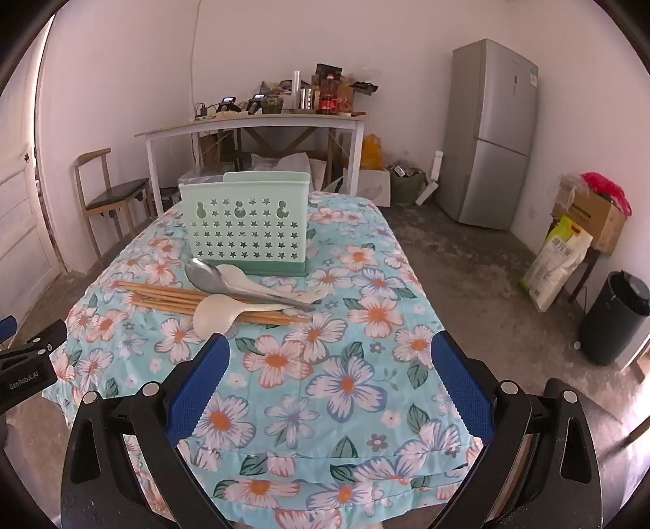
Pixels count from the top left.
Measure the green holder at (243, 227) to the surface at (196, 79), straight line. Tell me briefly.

The distance is about 256.8 cm.

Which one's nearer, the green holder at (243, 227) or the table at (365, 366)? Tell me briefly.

The table is closer to the camera.

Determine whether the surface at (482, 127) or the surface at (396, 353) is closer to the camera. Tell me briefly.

I'd say the surface at (396, 353).

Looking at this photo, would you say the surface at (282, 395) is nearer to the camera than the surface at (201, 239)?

yes

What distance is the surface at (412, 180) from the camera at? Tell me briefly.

That's 193.7 cm.

